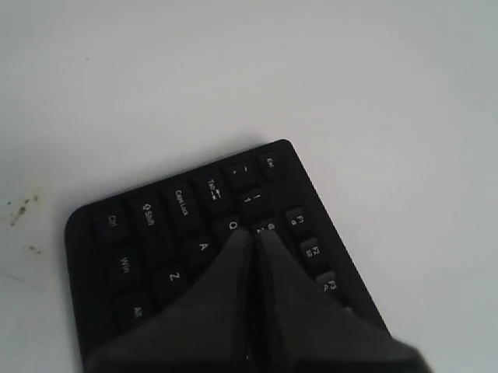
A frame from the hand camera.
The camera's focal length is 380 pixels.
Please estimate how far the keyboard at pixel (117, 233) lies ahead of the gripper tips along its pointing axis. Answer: The keyboard at pixel (117, 233) is 8.0 cm ahead.
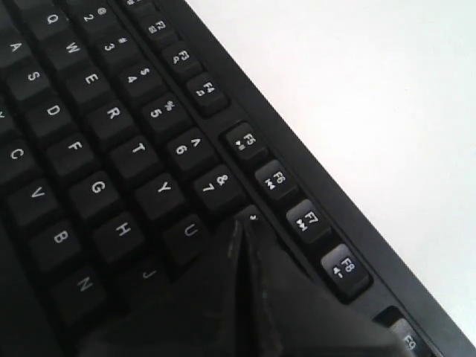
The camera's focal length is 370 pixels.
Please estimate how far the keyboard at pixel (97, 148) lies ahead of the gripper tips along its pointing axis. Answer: The keyboard at pixel (97, 148) is 3.4 cm ahead.
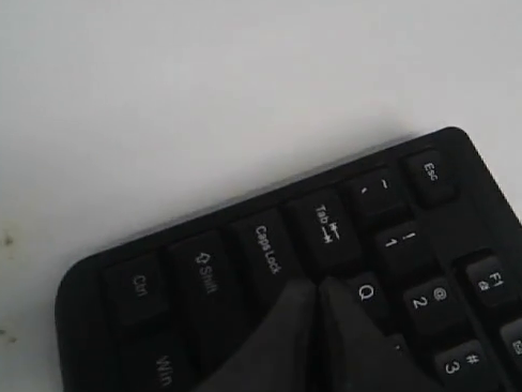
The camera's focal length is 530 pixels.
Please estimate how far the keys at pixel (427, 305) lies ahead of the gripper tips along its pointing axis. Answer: The keys at pixel (427, 305) is 2.9 cm ahead.
